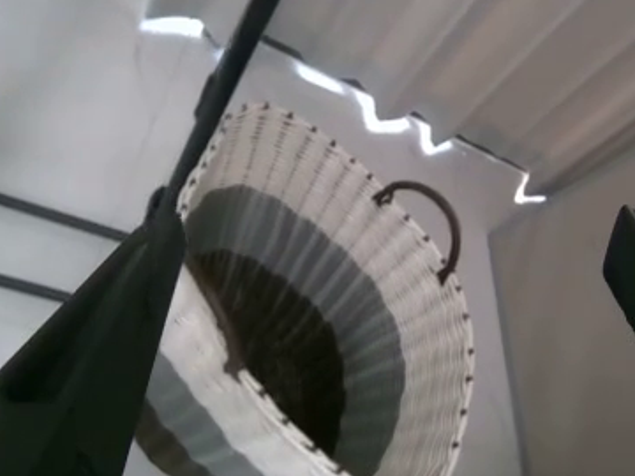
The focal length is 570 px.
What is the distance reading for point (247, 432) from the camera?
609 millimetres

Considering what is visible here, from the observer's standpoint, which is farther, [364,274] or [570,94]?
[570,94]

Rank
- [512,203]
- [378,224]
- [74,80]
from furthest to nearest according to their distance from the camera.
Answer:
[512,203] → [74,80] → [378,224]

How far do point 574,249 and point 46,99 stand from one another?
1.176m

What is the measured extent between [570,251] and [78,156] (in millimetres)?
1089

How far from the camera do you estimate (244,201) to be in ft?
2.888

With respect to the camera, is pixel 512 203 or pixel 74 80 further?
pixel 512 203

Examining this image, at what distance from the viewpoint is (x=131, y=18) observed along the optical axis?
1.307 metres

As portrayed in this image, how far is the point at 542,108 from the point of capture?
1501 mm

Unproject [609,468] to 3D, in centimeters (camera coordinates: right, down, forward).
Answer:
(55.2, 43.5, 103.9)

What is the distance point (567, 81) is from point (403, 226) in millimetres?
913

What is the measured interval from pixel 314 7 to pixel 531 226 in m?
0.771

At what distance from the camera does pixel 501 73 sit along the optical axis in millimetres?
1389

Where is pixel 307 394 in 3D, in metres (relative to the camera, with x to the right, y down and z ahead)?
(-0.014, 0.260, 0.958)

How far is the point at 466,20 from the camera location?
4.244ft

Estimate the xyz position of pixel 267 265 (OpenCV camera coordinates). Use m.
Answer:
(-0.081, 0.045, 0.958)

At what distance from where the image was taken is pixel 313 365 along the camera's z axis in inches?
37.96

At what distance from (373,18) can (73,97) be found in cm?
70.2

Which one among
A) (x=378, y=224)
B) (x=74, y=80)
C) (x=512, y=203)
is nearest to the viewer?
(x=378, y=224)

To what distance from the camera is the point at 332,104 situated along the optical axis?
1475 mm

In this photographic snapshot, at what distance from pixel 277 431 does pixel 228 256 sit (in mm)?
448

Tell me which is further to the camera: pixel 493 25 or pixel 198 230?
pixel 493 25

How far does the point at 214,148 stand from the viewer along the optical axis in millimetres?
685
